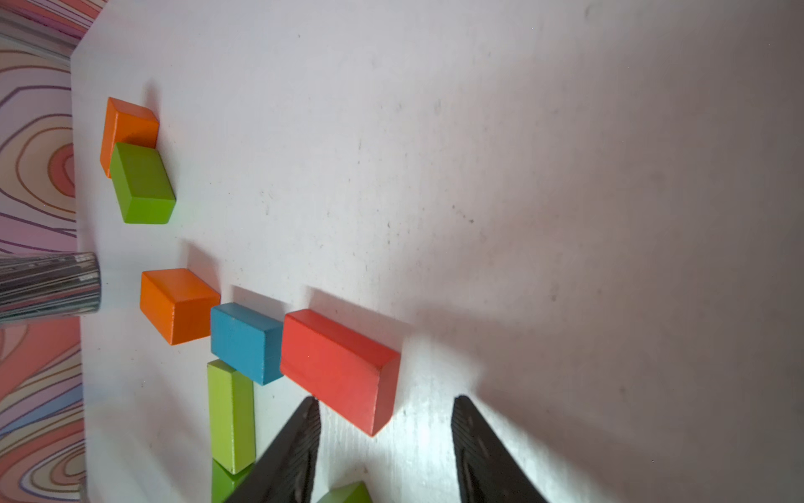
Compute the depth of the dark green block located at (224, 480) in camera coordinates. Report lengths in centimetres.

18.3 centimetres

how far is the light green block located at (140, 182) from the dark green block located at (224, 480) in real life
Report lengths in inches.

8.6 inches

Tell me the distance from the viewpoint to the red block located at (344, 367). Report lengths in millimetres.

117 millimetres

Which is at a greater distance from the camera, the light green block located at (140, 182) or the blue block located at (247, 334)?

The light green block

